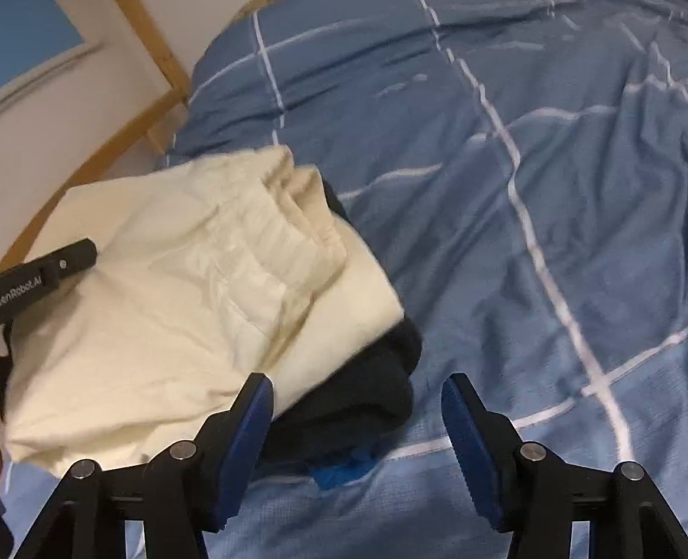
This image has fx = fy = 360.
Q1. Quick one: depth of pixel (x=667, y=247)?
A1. 189 mm

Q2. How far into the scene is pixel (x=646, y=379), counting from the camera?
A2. 145 mm

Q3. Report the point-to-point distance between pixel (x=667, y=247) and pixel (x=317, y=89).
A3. 604 mm

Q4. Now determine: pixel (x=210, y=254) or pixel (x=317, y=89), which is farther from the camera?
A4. pixel (x=317, y=89)

